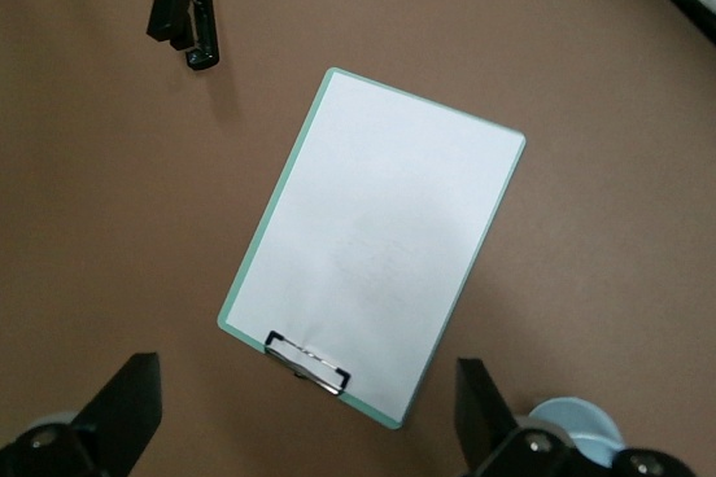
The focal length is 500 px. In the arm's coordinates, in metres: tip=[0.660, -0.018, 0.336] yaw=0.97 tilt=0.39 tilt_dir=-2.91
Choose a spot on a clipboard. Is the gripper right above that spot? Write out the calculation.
Clipboard: at (358, 262)
Where the gripper would land: (435, 295)
Offset right in the picture ≈ -0.076 m
Offset up in the picture ≈ 0.033 m
Picture right, in the arm's axes = (cos(yaw), sin(yaw)) = (cos(0.97), sin(0.97)) = (0.565, 0.825)
Picture up, in the arm's axes = (-sin(yaw), cos(yaw)) = (-0.825, 0.565)
Move = offset right × picture right + offset up × picture up = -0.076 × (0.565, 0.825) + 0.033 × (-0.825, 0.565) = (-0.070, -0.044) m
Goal = tip + move = (0.660, -0.018) + (-0.070, -0.044) = (0.590, -0.062) m
Length of the move = √((-0.070)² + (-0.044)²) = 0.083 m
Lined up (within 0.02 m)? 0.083 ≥ 0.02, so no
